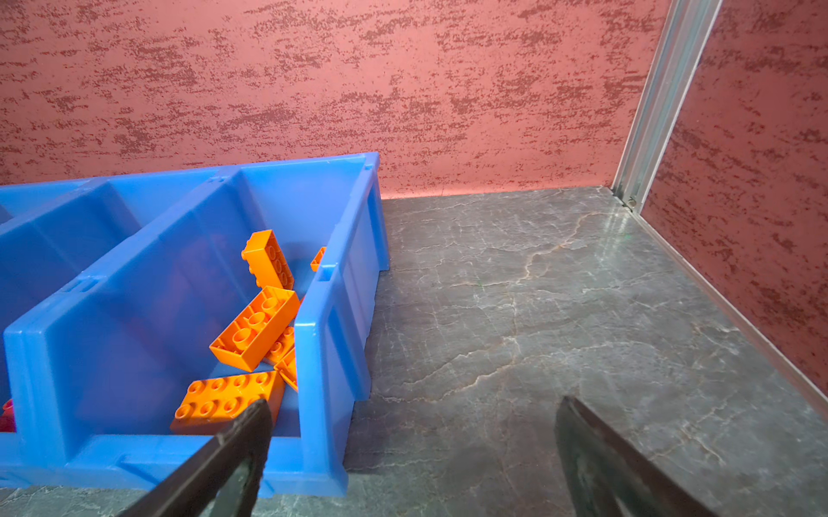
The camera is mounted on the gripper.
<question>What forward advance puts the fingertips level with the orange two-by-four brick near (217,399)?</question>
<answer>78 mm.</answer>
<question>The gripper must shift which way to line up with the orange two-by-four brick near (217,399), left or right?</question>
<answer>Left.</answer>
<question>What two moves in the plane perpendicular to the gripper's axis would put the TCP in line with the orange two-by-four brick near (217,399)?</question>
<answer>133 mm to the left, 92 mm down.</answer>
